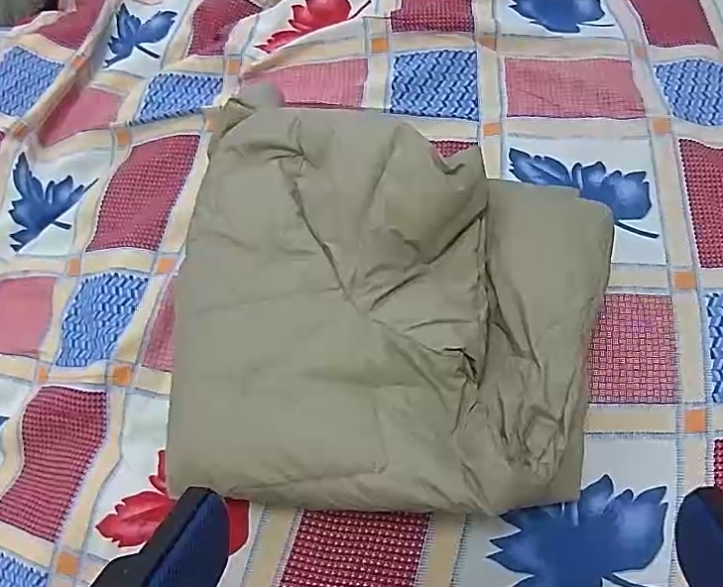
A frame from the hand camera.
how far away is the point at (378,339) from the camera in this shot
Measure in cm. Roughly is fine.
In camera coordinates, the point at (378,339) has a depth of 38 centimeters.

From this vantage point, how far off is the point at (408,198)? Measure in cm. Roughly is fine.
From the lens, the point at (408,198) is about 39 centimeters away.

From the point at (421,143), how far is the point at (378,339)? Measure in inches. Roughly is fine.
The segment joining the point at (421,143) and the point at (378,339) has a length of 5 inches.

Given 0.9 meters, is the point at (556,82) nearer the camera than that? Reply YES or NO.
YES

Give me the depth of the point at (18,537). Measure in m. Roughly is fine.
The depth of the point at (18,537) is 0.45 meters.

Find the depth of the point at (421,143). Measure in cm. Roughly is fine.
Seen from the camera, the point at (421,143) lies at a depth of 40 centimeters.

